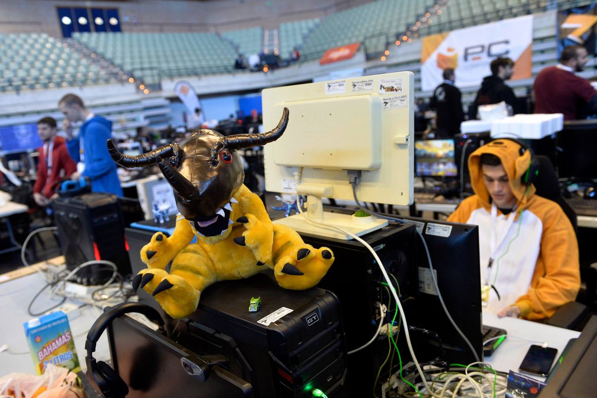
How much farther than the yellow dragon plush toy at <218, 224> is the monitor stand at <332, 220> from the camera (feet)?

0.9 ft

Quick one: depth of the white computer monitor (feet)?

4.5 ft

distance camera the white styrofoam box at <528, 126>
Measure in feet.

9.1 ft

The surface at <92, 131> vs the white power cable at <380, 267>: is the first one farther from the camera?

yep

how far away is the second black computer tower at <92, 233> from the camera in this shot
Measure in feet.

7.2 ft

Camera-to-surface at <78, 215> range (feet)?

7.3 ft

the depth at the surface at <337, 124> (feet)?

4.5 ft

The surface at <201, 260> — depth (feet)?

4.0 ft

